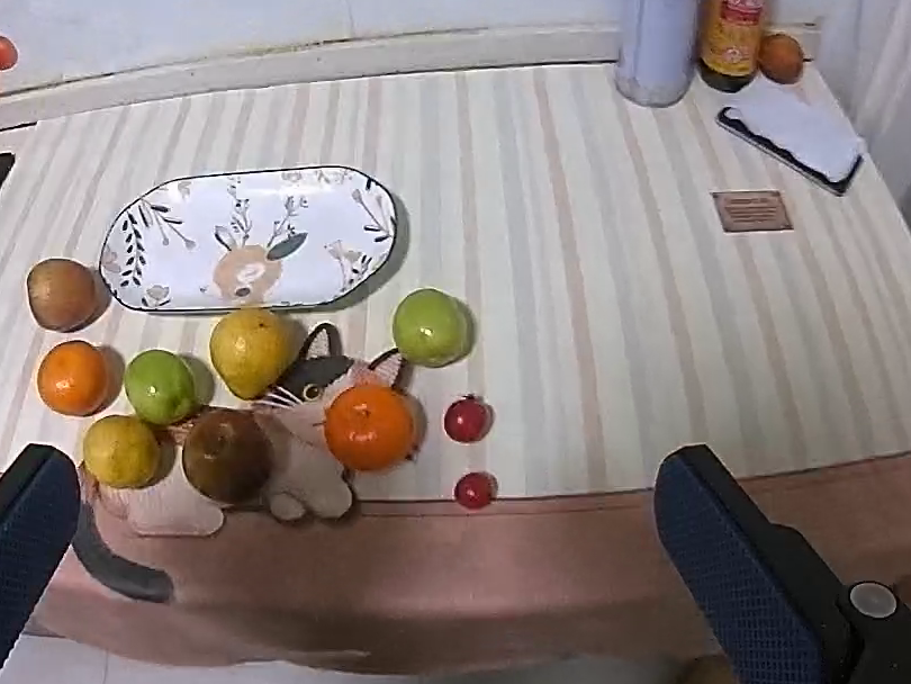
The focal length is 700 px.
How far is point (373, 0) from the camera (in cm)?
70.8
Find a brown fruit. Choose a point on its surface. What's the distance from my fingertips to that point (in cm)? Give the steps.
Where the fingertips would meet: pixel (371, 442), depth ≈ 12.9 cm
Brown fruit: pixel (224, 449), depth ≈ 45.8 cm
Forward = object depth − fingertip depth = 45.8 − 12.9 = 32.9 cm
Right of the fingertips ≈ -9.9 cm
Down from the fingertips ≈ 10.0 cm
Straight-line distance = √(forward² + right² + down²) = √(32.9² + (-9.9)² + 10.0²) = 35.8 cm
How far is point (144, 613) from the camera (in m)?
0.46
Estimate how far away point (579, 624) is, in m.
0.42
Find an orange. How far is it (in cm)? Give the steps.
Location: (368, 429)
Opposite edges: (324, 427), (415, 427)
Span in pixels = 415 − 324 = 91 px
True span ≈ 6.3 cm
Depth = focal length × true span / span in pixels = 700 × 6.3 / 91 = 48.5 cm
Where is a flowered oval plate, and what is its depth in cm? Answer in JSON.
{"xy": [299, 235], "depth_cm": 62.9}
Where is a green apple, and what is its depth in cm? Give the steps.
Location: (430, 322)
Opposite edges: (393, 327), (471, 327)
Span in pixels = 471 − 393 = 78 px
True span ≈ 5.9 cm
Depth = focal length × true span / span in pixels = 700 × 5.9 / 78 = 52.9 cm
